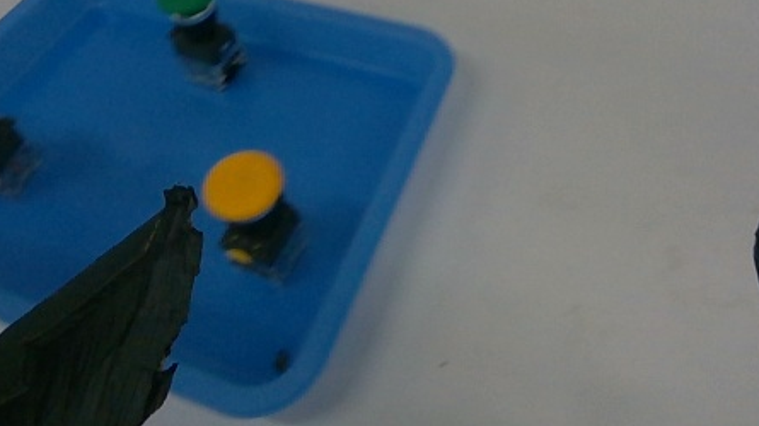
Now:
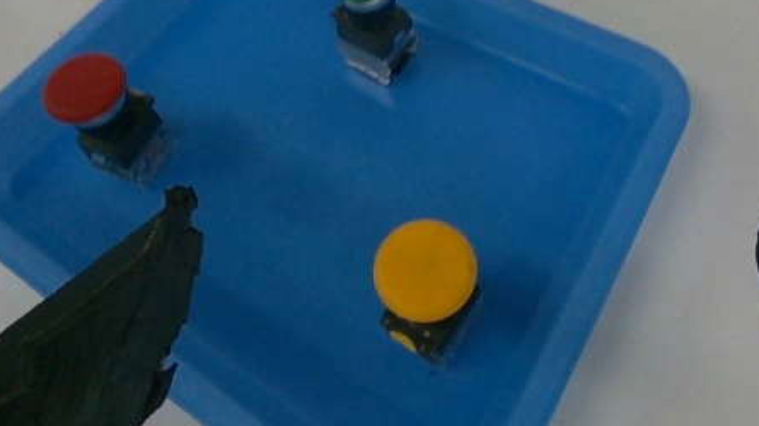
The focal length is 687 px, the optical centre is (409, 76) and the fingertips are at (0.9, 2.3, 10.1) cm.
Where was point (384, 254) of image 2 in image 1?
[211, 179]
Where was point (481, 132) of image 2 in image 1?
[301, 113]
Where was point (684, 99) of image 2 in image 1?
[449, 61]
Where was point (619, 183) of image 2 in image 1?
[406, 130]
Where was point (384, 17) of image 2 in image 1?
[209, 28]
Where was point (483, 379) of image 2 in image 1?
[312, 287]
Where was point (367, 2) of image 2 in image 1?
[193, 16]
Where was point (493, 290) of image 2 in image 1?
[314, 219]
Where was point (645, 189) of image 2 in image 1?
[421, 128]
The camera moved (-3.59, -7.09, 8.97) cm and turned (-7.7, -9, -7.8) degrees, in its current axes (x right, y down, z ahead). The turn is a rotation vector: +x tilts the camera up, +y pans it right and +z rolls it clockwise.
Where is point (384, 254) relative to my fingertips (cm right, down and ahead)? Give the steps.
In image 1: (211, 179)
Lens distortion: small
With the camera's turn undone = (211, 179) rotated by (7.7, 9, 7.8) degrees = (319, 65)
Parallax in y = 65 - 254 = -189 px
Pixels from centre = 65 - 76 = -11 px
Depth = (focal length · move down - pixels from centre · move ahead) / parallax = (687 · (-7.09) - (-11) · 8.97) / (-189) = (-4870.83 - (-98.67)) / (-189) = -4772.16 / (-189) = 25.2 cm
Right of the camera = (x - centre x) · depth / focal length = (384 - 409) · 25.2 / 687 = -0.9 cm
Down from the camera = (y - centre y) · depth / focal length = (254 - 76) · 25.2 / 687 = 6.5 cm
From the fingertips = (right, down, depth) - fingertips = (-0.9, 6.5, 25.2) - (0.9, 2.3, 10.1) = (-1.8, 4.2, 15.1) cm
Would closing now pinch that exact spot? no
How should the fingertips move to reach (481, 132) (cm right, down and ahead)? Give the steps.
In image 1: (301, 113)
Lens distortion: small
With the camera's turn undone = (301, 113) rotated by (7.7, 9, 7.8) degrees = (412, 13)
Parallax in y = 13 - 132 = -119 px
Pixels from centre = 13 - 76 = -63 px
Depth = (focal length · move down - pixels from centre · move ahead) / parallax = (687 · (-7.09) - (-63) · 8.97) / (-119) = (-4870.83 - (-565.11)) / (-119) = -4305.72 / (-119) = 36.2 cm
Right of the camera = (x - centre x) · depth / focal length = (481 - 409) · 36.2 / 687 = 3.8 cm
Down from the camera = (y - centre y) · depth / focal length = (132 - 76) · 36.2 / 687 = 3.0 cm
From the fingertips = (right, down, depth) - fingertips = (3.8, 3.0, 36.2) - (0.9, 2.3, 10.1) = (2.9, 0.7, 26.1) cm
Would closing now pinch that exact spot? no
